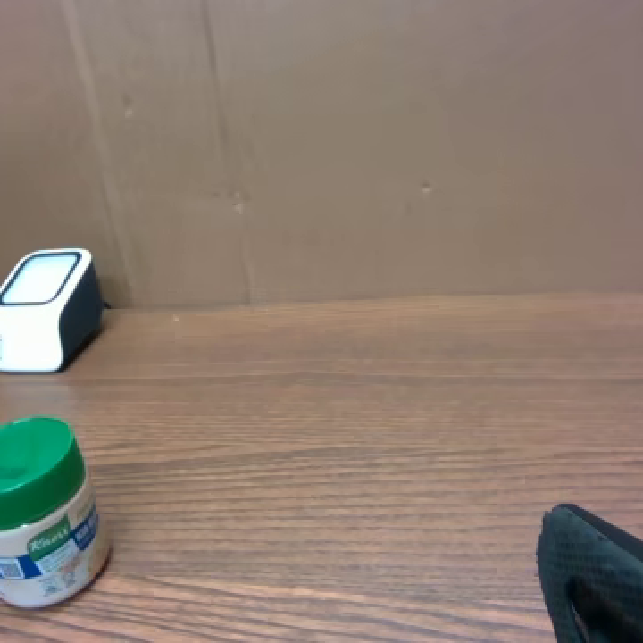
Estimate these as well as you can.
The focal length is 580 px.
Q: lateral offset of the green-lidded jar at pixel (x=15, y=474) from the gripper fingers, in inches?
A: Left 4.9 in.
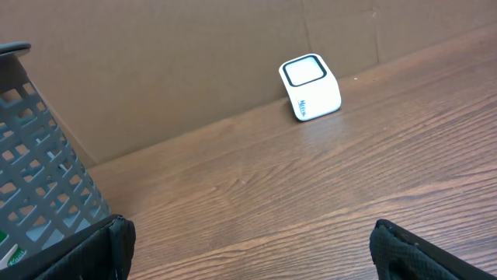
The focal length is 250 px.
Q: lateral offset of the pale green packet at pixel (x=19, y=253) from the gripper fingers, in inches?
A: Left 8.0 in.
